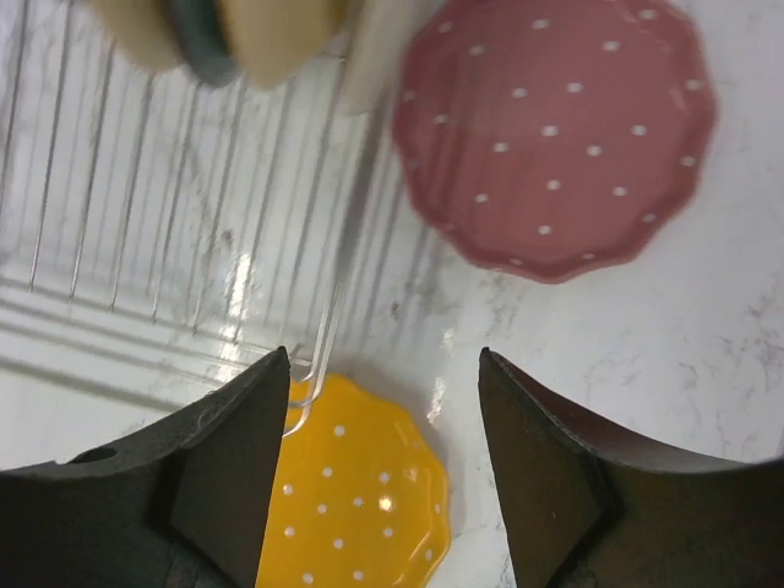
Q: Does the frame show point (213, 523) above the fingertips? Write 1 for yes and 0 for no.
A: 0
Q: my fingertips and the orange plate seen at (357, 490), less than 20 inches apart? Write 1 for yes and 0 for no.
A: 1
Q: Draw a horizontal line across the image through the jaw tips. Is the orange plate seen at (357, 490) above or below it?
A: below
